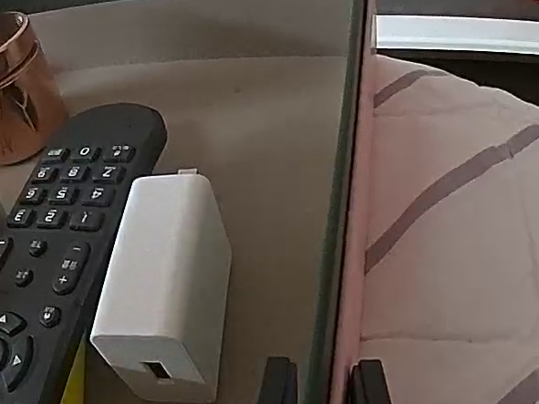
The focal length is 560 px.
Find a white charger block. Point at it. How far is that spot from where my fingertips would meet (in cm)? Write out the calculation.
Where the fingertips would meet: at (323, 392), depth ≈ 12.9 cm
White charger block: at (164, 294), depth ≈ 12.1 cm
Ahead = object depth − fingertip depth = 12.1 − 12.9 = -0.8 cm
Right of the fingertips ≈ -3.5 cm
Down from the fingertips ≈ -2.4 cm
Total distance = √(ahead² + right² + down²) = √((-0.8)² + (-3.5)² + (-2.4)²) = 4.3 cm
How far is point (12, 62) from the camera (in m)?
0.190
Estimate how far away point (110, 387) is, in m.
0.143
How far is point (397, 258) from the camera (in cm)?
17.0
